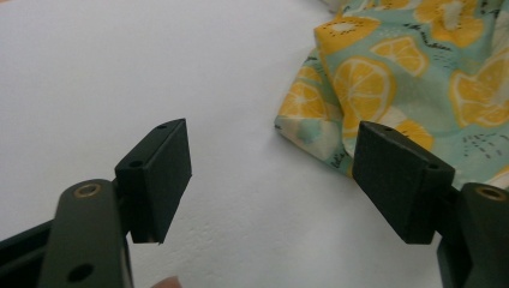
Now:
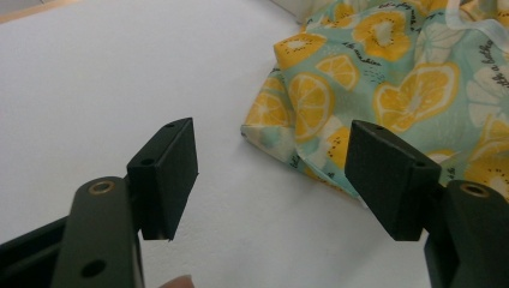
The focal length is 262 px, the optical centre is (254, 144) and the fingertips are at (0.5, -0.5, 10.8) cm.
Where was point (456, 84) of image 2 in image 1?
out of view
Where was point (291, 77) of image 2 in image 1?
[339, 62]
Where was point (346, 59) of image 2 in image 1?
[410, 42]
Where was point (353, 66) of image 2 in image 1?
[418, 50]
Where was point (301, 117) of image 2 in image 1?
[353, 107]
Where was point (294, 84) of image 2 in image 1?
[344, 70]
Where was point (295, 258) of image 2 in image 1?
[339, 272]
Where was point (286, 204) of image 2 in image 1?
[325, 209]
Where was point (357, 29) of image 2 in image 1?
[419, 9]
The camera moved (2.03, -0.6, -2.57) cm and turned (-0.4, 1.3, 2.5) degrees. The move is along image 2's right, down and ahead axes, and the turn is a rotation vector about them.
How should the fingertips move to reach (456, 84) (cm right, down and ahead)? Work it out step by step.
In image 1: out of view, so can't triangulate
Estimated depth ≈ 15.8 cm
Right of the camera ≈ 12.4 cm
Down from the camera ≈ -3.7 cm
From the fingertips = (right, down, depth) − fingertips = (12.4, -3.7, 15.8) − (0.5, -0.5, 10.8) = (11.9, -3.2, 5.0) cm
Between the fingers? no
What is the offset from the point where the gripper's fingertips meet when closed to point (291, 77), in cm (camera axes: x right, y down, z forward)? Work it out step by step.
In image 1: (339, 62)
Lens distortion: small
With the camera's turn undone = (339, 62) rotated by (0.4, -1.3, -2.5) degrees = (329, 57)
Parallax in x = 329 − 291 = 38 px
Pixels from centre = 329 − 254 = 75 px
Depth = (focal length × move right − pixels from centre × move ahead) ÷ parallax = (262 × 2.03 − 75 × (-2.57)) ÷ 38 = (531.86 − (-192.75)) ÷ 38 = 724.61 ÷ 38 = 19.1 cm
Right of the camera = (x − centre x) × depth ÷ focal length = (291 − 254) × 19.1 ÷ 262 = 2.7 cm
Down from the camera = (y − centre y) × depth ÷ focal length = (77 − 144) × 19.1 ÷ 262 = -4.9 cm
From the fingertips = (right, down, depth) − fingertips = (2.7, -4.9, 19.1) − (0.5, -0.5, 10.8) = (2.2, -4.4, 8.3) cm
Between the fingers? no
